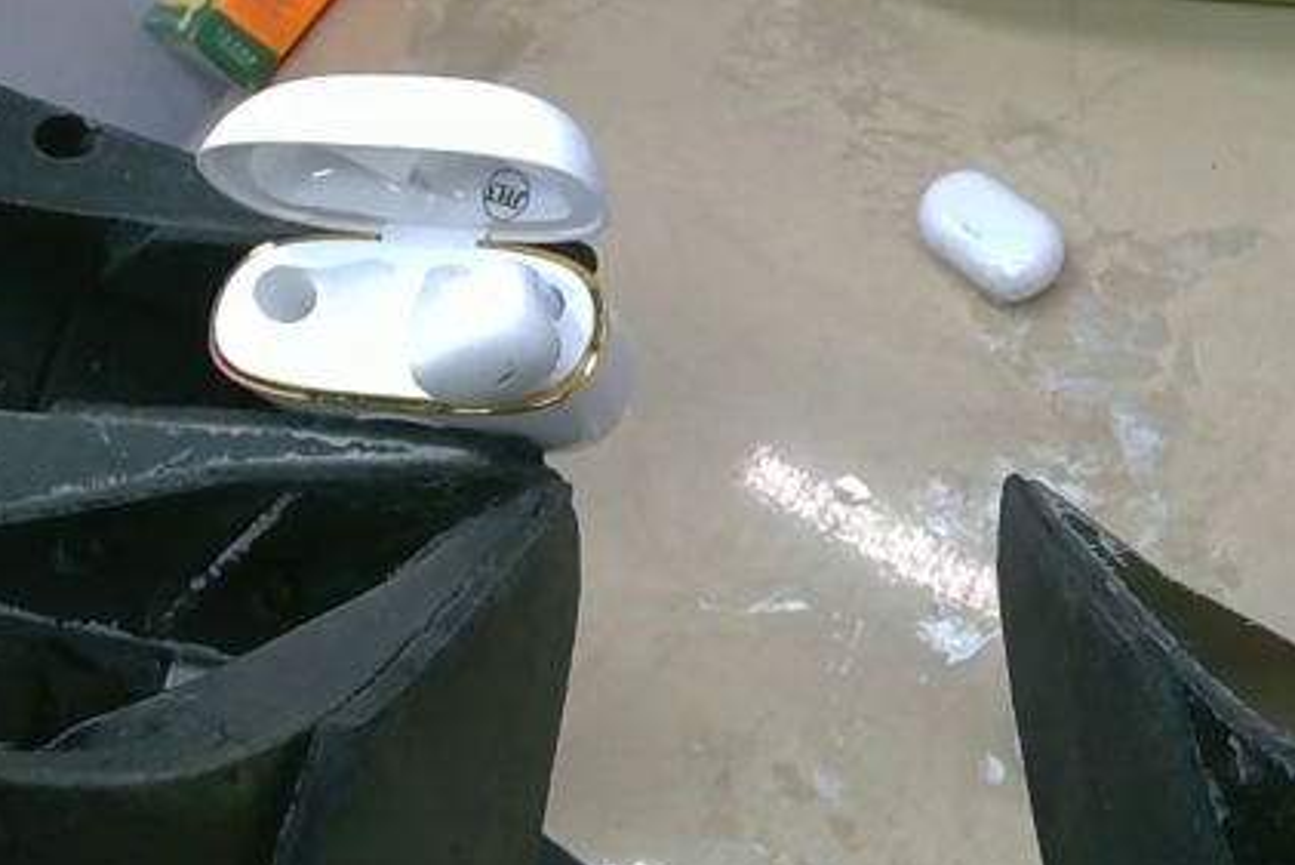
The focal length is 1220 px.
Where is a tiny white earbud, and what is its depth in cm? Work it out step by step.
Position in the image: (484, 324)
Endpoints: (413, 335), (558, 335)
Size in the image = 558 - 413 = 145 px
Physical size ≈ 1.8 cm
Distance = focal length × physical size / size in the image = 1220 × 1.8 / 145 = 15.1 cm
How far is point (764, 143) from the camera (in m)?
0.570
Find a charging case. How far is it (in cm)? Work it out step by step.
Position in the image: (410, 173)
Endpoints: (415, 78), (415, 420)
Size in the image = 420 - 78 = 342 px
Physical size ≈ 4.2 cm
Distance = focal length × physical size / size in the image = 1220 × 4.2 / 342 = 15.0 cm
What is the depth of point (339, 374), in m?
0.151
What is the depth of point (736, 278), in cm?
54.1
